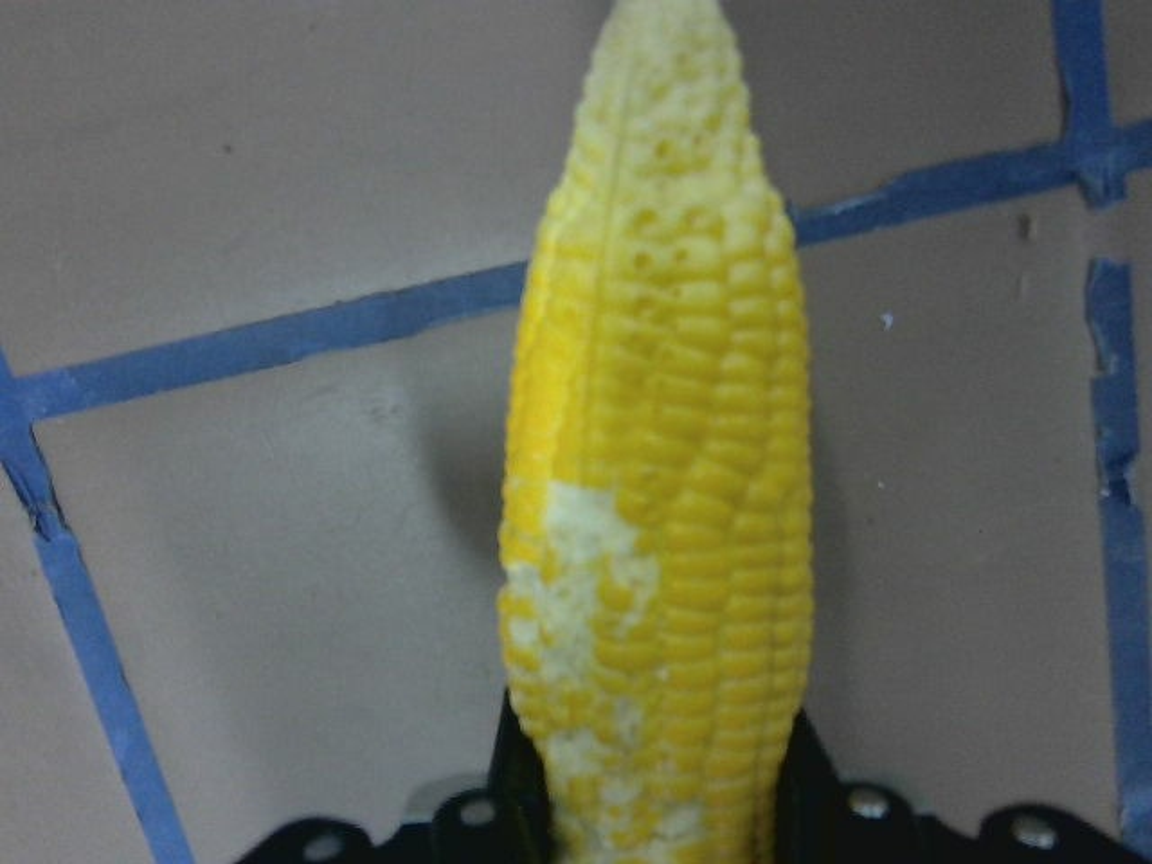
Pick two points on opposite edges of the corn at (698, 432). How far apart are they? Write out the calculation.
Actual size ≈ 4.2 cm
Edge pixels: (508, 432), (807, 432)
Apparent size = 807 - 508 = 299 px
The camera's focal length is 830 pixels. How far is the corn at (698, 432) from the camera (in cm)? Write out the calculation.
Distance from the camera = focal length * actual size / apparent size = 830 * 4.2 / 299 = 11.7 cm
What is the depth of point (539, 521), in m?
0.12
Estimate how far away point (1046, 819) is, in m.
0.10
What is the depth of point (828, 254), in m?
0.18
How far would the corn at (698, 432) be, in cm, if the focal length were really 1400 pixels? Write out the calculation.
Distance from the camera = focal length * actual size / apparent size = 1400 * 4.2 / 299 = 19.7 cm
